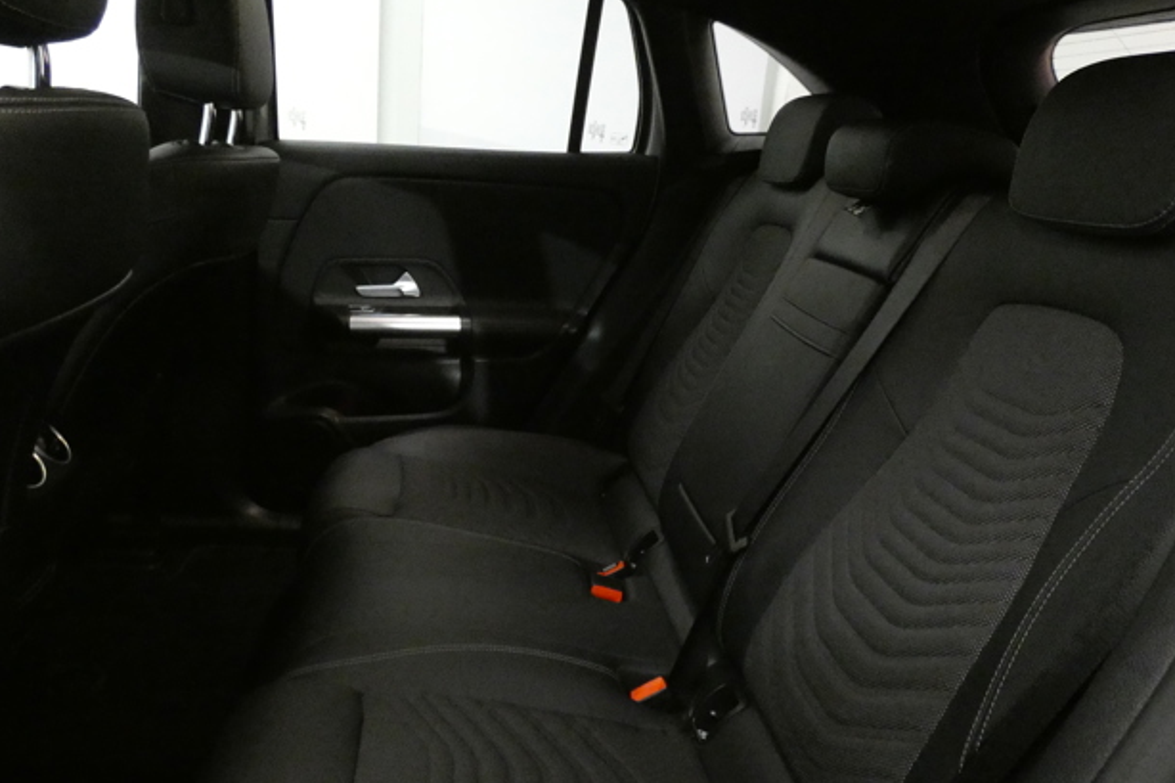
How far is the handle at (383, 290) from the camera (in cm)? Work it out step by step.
Edge pixels: (354, 289), (419, 288)
Physical span ≈ 12.4 cm
Apparent span = √((419 - 354)² + (289 - 288)²) = 65 px
Focal length ≈ 880 px
Depth = focal length × physical span / apparent span = 880 × 12.4 / 65 = 167.9 cm
